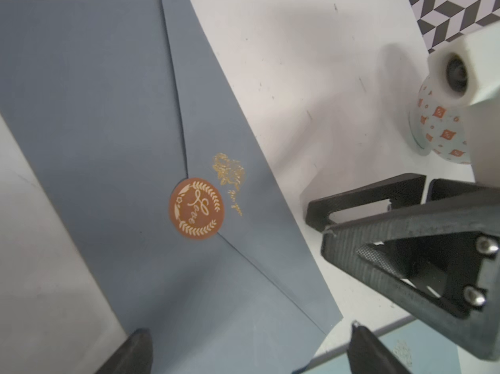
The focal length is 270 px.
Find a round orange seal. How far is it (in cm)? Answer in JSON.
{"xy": [196, 209], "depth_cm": 14.5}
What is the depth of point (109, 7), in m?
0.140
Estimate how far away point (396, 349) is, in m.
0.210
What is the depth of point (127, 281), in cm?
12.0
